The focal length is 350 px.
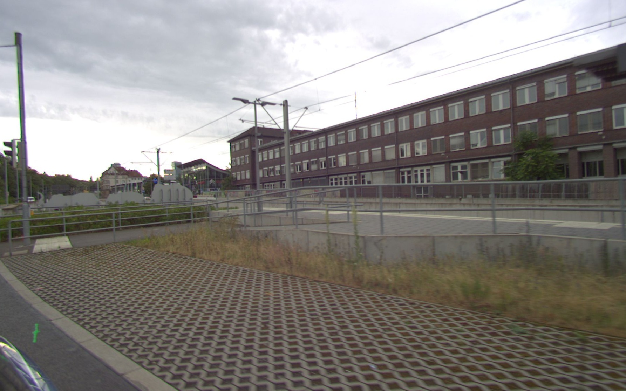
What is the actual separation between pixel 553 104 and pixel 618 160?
7559 millimetres

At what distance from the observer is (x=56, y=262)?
7.76 m

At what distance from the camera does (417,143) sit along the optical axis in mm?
48834

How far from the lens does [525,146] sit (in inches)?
1479

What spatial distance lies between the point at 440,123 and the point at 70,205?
139 feet

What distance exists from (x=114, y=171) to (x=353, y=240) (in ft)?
273

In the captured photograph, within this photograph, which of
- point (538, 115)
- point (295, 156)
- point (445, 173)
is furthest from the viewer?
point (295, 156)

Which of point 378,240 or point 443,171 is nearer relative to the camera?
point 378,240

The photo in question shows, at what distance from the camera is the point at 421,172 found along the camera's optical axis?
159 feet

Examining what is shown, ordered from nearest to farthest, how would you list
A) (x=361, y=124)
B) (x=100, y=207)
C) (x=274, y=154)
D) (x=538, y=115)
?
(x=100, y=207), (x=538, y=115), (x=361, y=124), (x=274, y=154)

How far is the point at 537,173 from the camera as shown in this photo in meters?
35.3

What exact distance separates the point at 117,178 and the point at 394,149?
60.9 metres

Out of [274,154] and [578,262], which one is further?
[274,154]

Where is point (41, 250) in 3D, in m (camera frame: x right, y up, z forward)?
(-7.70, -1.52, 9.72)

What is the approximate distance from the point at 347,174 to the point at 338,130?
25.6ft

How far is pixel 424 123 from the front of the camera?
5170 centimetres

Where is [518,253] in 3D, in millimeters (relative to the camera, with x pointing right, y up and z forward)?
(3401, -935, 5892)

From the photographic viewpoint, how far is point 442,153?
45820 millimetres

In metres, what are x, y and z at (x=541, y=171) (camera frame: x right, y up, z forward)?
(22.48, 2.30, 35.15)

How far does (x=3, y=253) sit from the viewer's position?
957 centimetres

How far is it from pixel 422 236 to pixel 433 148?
43800mm

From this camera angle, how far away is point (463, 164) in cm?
4364

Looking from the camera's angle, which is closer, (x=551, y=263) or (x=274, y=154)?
(x=551, y=263)
